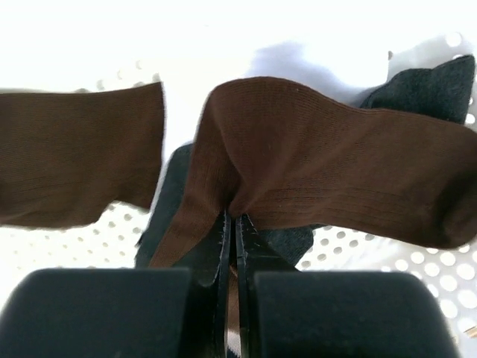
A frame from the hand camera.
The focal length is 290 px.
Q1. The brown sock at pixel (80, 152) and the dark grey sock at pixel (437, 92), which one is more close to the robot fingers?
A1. brown sock

